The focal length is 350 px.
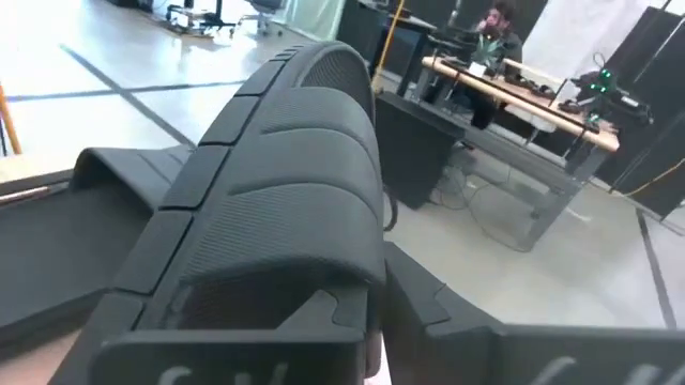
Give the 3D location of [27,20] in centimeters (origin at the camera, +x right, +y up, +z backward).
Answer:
(-242.8, 135.4, -268.9)

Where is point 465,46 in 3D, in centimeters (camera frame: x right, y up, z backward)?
(88.7, 104.0, -242.7)

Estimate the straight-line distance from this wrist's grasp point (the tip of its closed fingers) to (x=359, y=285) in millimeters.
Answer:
34

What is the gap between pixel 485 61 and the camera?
2295 millimetres

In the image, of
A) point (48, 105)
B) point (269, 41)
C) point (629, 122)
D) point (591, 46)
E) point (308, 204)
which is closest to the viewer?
point (308, 204)

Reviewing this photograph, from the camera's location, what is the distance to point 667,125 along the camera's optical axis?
319.4 cm

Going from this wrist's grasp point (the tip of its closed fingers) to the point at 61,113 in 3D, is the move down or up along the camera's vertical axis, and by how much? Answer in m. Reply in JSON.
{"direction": "up", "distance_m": 0.469}

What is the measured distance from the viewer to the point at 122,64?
8.602ft

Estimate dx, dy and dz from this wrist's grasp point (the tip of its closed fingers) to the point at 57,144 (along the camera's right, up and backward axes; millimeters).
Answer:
(-1418, 266, -1608)

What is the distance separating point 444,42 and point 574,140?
3.635 ft

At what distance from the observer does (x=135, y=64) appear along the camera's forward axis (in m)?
2.669

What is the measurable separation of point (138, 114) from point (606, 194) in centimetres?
443.2

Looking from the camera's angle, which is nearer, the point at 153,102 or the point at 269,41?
the point at 153,102

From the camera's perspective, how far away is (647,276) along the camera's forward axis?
251.6 cm

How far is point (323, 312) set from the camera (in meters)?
0.063

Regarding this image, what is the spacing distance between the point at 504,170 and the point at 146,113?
2.500 meters

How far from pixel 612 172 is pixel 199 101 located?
399.2 centimetres

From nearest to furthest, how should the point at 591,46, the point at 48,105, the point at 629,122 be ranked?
the point at 48,105 → the point at 629,122 → the point at 591,46

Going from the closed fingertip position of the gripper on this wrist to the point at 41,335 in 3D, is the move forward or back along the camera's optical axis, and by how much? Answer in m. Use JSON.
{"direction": "forward", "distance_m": 0.177}

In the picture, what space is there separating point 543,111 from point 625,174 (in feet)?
7.361

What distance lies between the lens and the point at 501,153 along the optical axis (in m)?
2.236

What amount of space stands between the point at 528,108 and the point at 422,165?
28.04 inches

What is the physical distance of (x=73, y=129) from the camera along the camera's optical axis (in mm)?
1844

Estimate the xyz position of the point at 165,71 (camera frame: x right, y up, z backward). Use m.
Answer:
(-1.382, 0.983, -2.748)

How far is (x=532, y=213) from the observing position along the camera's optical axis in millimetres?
2528

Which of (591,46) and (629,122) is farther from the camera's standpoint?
(591,46)
